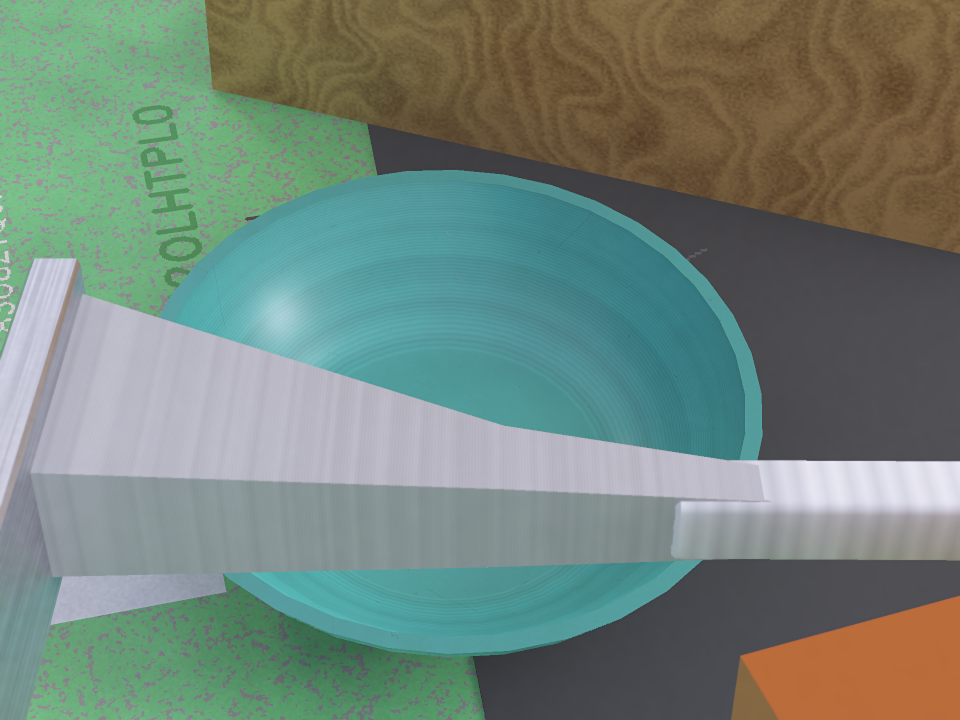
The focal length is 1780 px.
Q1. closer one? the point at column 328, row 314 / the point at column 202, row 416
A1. Should be the point at column 202, row 416.

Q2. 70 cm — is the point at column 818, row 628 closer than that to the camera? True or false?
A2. true

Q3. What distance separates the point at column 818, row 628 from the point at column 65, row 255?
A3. Somewhere around 17.1 cm.

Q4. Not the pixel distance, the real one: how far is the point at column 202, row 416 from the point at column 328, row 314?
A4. ~15.1 cm

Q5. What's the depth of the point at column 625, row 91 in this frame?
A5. Maybe 37.3 cm.

